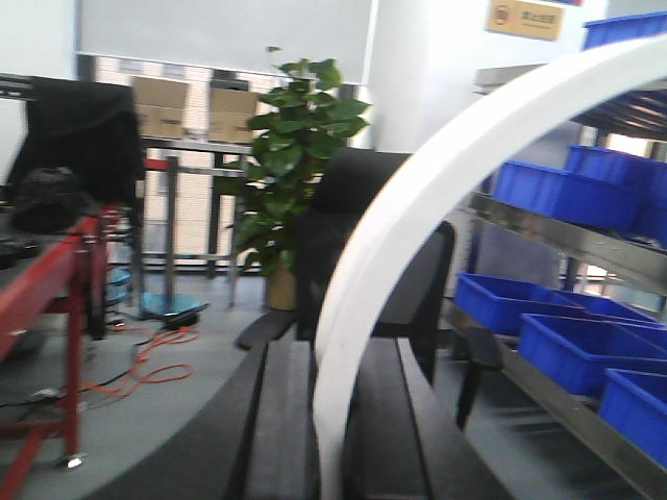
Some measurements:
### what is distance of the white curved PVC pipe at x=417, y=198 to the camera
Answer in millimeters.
83 mm.

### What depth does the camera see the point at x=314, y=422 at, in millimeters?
85 mm.

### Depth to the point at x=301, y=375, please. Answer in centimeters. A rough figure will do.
9 cm.

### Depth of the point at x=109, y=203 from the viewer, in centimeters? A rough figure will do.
191 cm.

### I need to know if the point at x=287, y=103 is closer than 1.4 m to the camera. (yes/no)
No.

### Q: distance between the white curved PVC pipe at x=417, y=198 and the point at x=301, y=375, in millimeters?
37 mm.

